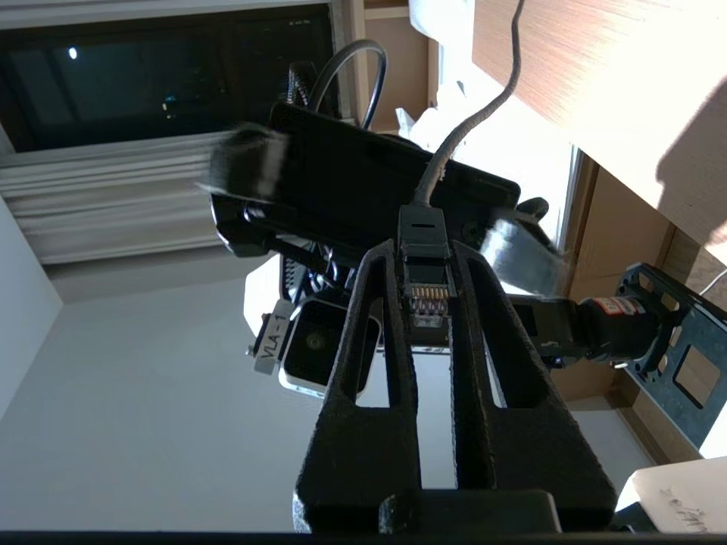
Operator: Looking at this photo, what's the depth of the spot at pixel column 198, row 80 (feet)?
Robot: about 8.6 ft
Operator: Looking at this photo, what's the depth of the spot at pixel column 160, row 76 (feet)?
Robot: about 8.5 ft
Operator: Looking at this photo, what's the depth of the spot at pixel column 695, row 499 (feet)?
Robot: about 1.0 ft
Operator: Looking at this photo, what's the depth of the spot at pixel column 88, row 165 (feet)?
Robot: about 8.7 ft
